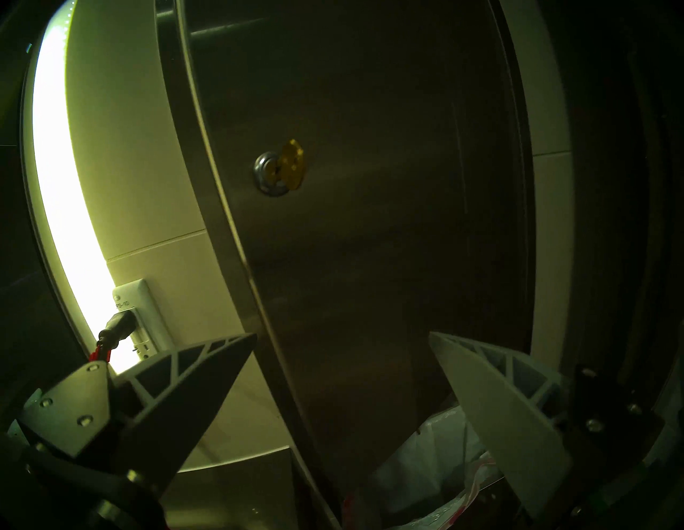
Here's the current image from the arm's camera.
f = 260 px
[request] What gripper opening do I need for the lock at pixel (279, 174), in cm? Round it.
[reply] 6cm or so.
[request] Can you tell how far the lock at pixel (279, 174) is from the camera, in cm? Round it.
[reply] Depth: 28cm.
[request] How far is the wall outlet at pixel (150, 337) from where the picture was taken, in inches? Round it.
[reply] Depth: 11in.
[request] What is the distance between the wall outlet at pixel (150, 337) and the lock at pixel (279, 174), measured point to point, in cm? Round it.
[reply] About 24cm, straight-line.
